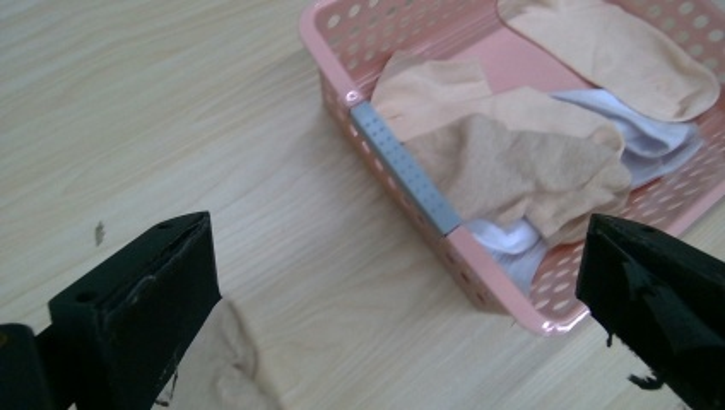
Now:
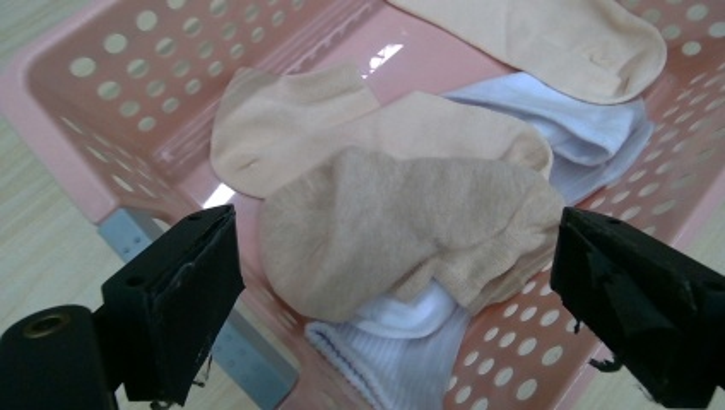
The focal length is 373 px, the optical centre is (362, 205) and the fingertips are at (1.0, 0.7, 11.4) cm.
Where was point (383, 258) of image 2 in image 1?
[497, 187]
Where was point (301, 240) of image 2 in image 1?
[431, 171]
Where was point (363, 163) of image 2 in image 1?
[486, 124]
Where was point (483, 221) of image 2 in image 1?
[570, 175]
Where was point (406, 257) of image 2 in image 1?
[513, 188]
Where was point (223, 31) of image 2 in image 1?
[402, 21]
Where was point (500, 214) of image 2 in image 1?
[584, 172]
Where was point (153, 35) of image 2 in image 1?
[371, 11]
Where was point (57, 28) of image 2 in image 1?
out of view
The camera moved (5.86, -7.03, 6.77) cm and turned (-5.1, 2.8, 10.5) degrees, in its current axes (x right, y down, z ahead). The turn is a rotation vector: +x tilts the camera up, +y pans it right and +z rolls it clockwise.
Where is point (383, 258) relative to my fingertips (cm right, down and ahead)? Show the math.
Same point in image 1: (497, 187)
Lens distortion: small
Corrected for the turn = (497, 187) rotated by (5.1, -2.8, -10.5) degrees = (470, 132)
Parallax in y = 132 - 258 = -126 px
Pixels from centre = 132 - 205 = -73 px
Depth = (focal length * move down - pixels from centre * move ahead) / parallax = (373 * (-7.03) - (-73) * 6.77) / (-126) = (-2622.19 - (-494.21)) / (-126) = -2127.98 / (-126) = 16.9 cm
Right of the camera = (x - centre x) * depth / focal length = (383 - 362) * 16.9 / 373 = 1.0 cm
Down from the camera = (y - centre y) * depth / focal length = (258 - 205) * 16.9 / 373 = 2.4 cm
From the fingertips = (right, down, depth) - fingertips = (1.0, 2.4, 16.9) - (1.0, 0.7, 11.4) = (0.0, 1.7, 5.5) cm
Would closing now pinch that exact spot? no
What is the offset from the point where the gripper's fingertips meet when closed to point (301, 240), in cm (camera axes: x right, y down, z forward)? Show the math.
Same point in image 1: (431, 171)
Lens distortion: small
Corrected for the turn = (431, 171) rotated by (5.1, -2.8, -10.5) degrees = (403, 127)
Parallax in y = 127 - 240 = -113 px
Pixels from centre = 127 - 205 = -78 px
Depth = (focal length * move down - pixels from centre * move ahead) / parallax = (373 * (-7.03) - (-78) * 6.77) / (-113) = (-2622.19 - (-528.06)) / (-113) = -2094.13 / (-113) = 18.5 cm
Right of the camera = (x - centre x) * depth / focal length = (301 - 362) * 18.5 / 373 = -3.0 cm
Down from the camera = (y - centre y) * depth / focal length = (240 - 205) * 18.5 / 373 = 1.7 cm
From the fingertips = (right, down, depth) - fingertips = (-3.0, 1.7, 18.5) - (1.0, 0.7, 11.4) = (-4.0, 1.0, 7.1) cm
Would closing now pinch that exact spot? no
